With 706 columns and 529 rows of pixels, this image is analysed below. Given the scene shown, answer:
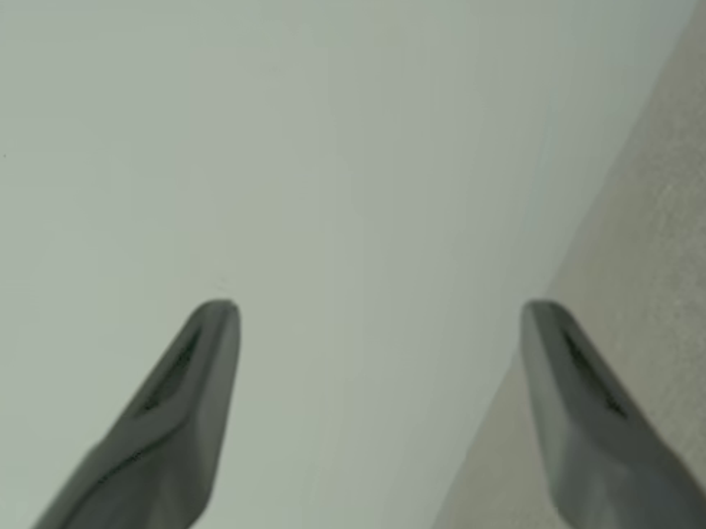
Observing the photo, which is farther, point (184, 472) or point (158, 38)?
point (158, 38)

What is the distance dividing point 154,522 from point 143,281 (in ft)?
2.298

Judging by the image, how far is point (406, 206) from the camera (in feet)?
2.195

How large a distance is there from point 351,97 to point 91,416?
523mm

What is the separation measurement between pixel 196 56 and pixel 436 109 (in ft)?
0.697

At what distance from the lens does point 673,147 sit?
34.4 cm

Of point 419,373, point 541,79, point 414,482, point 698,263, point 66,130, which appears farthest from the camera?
point 414,482

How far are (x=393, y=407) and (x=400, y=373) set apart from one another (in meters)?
0.055

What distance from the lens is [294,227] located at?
69.5cm

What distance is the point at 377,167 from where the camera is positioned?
0.651 metres

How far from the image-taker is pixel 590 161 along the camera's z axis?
0.625m

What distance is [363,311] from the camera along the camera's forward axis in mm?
741

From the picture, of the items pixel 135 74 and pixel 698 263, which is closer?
pixel 698 263

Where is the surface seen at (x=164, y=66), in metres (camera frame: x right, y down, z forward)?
(-0.164, -0.173, 0.621)

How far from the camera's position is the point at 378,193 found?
2.177 ft

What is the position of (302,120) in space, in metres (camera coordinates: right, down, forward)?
(-0.045, -0.130, 0.634)

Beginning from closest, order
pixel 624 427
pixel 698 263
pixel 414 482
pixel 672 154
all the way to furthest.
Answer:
1. pixel 624 427
2. pixel 698 263
3. pixel 672 154
4. pixel 414 482

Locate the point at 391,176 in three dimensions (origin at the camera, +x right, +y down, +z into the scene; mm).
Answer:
(36, -82, 652)

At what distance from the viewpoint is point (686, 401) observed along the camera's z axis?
270 millimetres

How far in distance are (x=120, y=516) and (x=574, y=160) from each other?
1.995 feet

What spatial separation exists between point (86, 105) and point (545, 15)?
0.409m

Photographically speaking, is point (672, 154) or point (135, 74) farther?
point (135, 74)

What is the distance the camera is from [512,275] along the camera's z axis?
2.290ft
